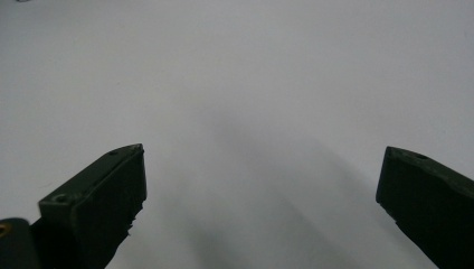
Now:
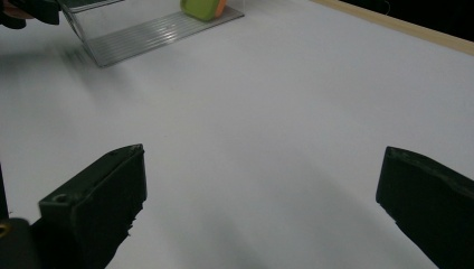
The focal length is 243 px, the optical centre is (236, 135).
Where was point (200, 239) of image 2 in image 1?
[181, 209]
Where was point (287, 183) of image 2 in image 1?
[285, 128]
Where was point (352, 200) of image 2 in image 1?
[365, 141]
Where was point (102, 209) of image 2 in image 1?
on the gripper
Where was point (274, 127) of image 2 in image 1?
[260, 64]
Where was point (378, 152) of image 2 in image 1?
[386, 85]
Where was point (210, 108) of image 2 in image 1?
[176, 47]
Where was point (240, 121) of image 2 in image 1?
[217, 60]
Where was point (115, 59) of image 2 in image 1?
out of view
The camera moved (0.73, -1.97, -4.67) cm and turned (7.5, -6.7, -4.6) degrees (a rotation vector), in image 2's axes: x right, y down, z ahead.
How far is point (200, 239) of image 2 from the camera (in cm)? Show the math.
Match in image 1: (181, 209)
Lens distortion: small
Without the rotation = (181, 209) rotated by (-7.5, 6.7, 4.6) degrees = (201, 240)
Parallax in x = 201 - 200 = 1 px, too small to triangulate
Depth by eye ≈ 17.1 cm
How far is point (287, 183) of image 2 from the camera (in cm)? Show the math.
Match in image 1: (285, 128)
Lens distortion: small
Without the rotation = (285, 128) rotated by (-7.5, 6.7, 4.6) degrees = (315, 165)
Parallax in x = 315 - 287 = 28 px
Pixels from centre = 315 - 236 = 79 px
Depth = (focal length · move right - pixels from centre · move ahead) / parallax = (243 · 0.73 - 79 · (-4.67)) / 28 = (177.39 - (-368.93)) / 28 = 546.32 / 28 = 19.5 cm
